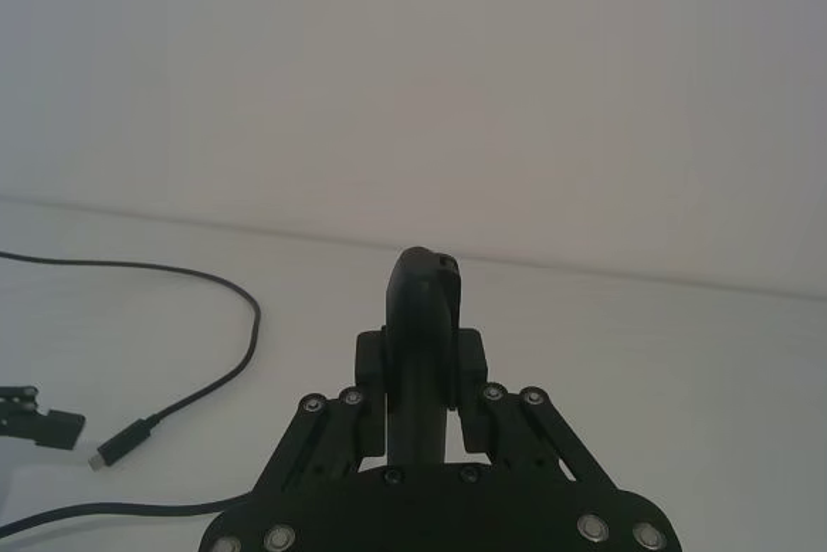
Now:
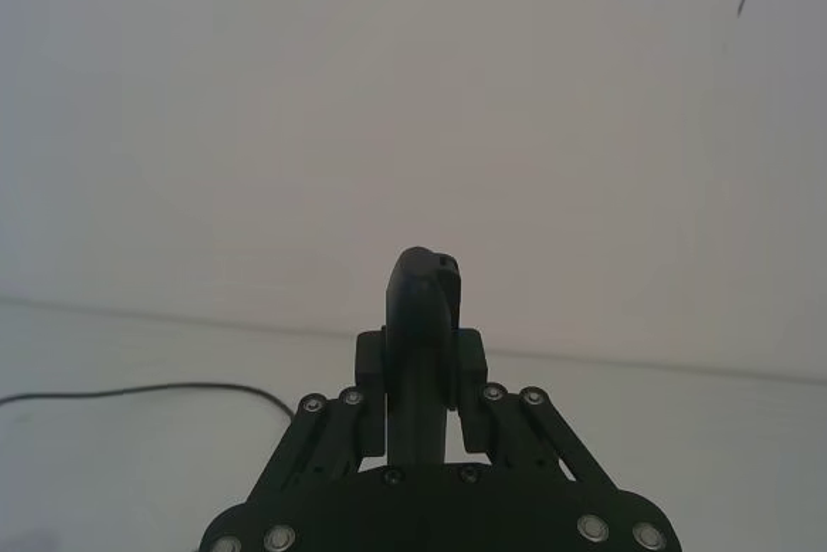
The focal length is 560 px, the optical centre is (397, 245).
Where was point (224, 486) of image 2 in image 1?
[186, 357]
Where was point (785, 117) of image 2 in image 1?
[780, 15]
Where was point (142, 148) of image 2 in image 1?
[101, 16]
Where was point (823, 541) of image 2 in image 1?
[773, 419]
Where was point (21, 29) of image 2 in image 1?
out of view
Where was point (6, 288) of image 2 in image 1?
out of view
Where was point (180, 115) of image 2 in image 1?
out of view
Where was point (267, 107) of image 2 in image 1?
out of view
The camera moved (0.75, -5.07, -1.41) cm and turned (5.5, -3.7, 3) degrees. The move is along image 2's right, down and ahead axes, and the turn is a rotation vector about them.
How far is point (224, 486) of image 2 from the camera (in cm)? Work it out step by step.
In image 1: (186, 357)
Lens distortion: small
Corrected for the turn = (186, 357) rotated by (-5.5, 3.7, -3) degrees = (229, 421)
Disparity in y = 421 - 486 = -65 px
Pixels from centre = 421 - 245 = 176 px
Depth = (focal length × move down - pixels from centre × move ahead) / disparity = (560 × (-5.07) - 176 × (-1.41)) / (-65) = (-2839.2 - (-248.16)) / (-65) = -2591.04 / (-65) = 39.9 cm
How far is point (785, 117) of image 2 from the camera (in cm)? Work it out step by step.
In image 1: (780, 15)
Lens distortion: small
Corrected for the turn = (780, 15) rotated by (-5.5, 3.7, -3) degrees = (809, 46)
Disparity in y = 46 - 117 = -71 px
Pixels from centre = 46 - 245 = -199 px
Depth = (focal length × move down - pixels from centre × move ahead) / disparity = (560 × (-5.07) - (-199) × (-1.41)) / (-71) = (-2839.2 - 280.59) / (-71) = -3119.79 / (-71) = 43.9 cm
